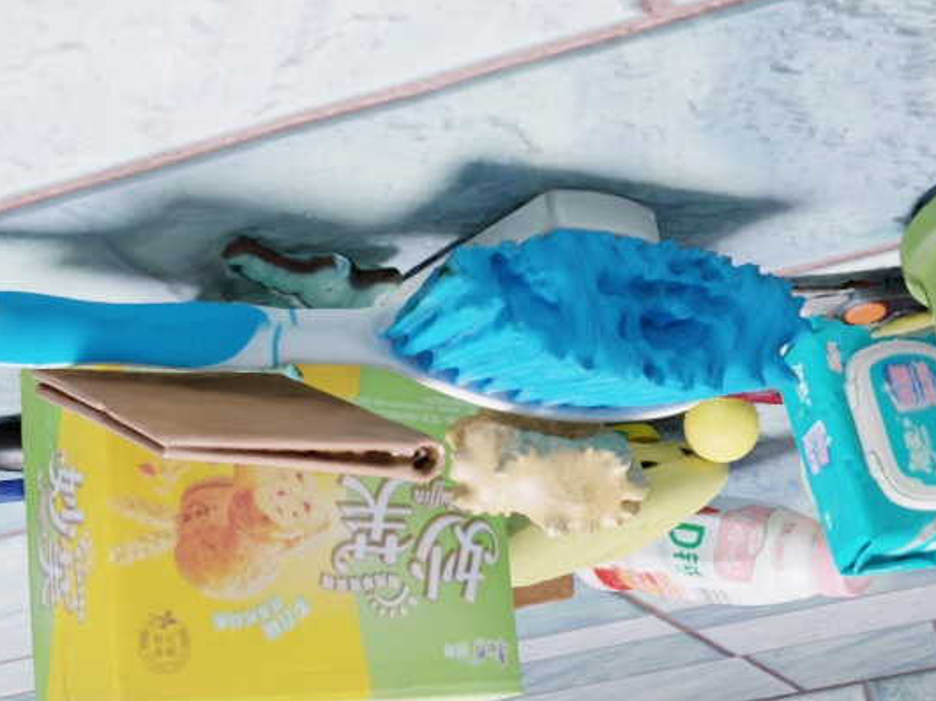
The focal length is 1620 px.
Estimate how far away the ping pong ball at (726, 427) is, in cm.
86.5
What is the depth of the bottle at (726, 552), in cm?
98.9
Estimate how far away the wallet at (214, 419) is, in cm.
57.5
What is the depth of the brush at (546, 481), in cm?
72.1
